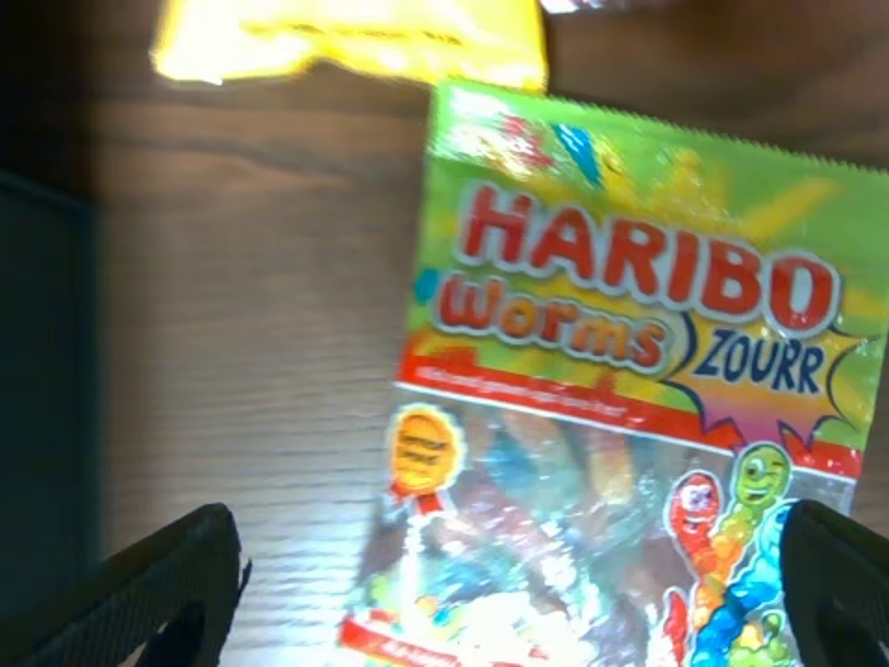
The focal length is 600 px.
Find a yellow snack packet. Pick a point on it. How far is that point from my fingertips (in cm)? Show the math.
Where the fingertips would meet: at (498, 551), depth ≈ 9.5 cm
Yellow snack packet: at (425, 39), depth ≈ 16.9 cm
Ahead = object depth - fingertip depth = 16.9 - 9.5 = 7.4 cm
Right of the fingertips ≈ -2.1 cm
Down from the fingertips ≈ -11.7 cm
Straight-line distance = √(ahead² + right² + down²) = √(7.4² + (-2.1)² + (-11.7)²) = 14.0 cm
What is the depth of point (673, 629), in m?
0.161
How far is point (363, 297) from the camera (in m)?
0.187
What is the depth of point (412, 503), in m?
0.163
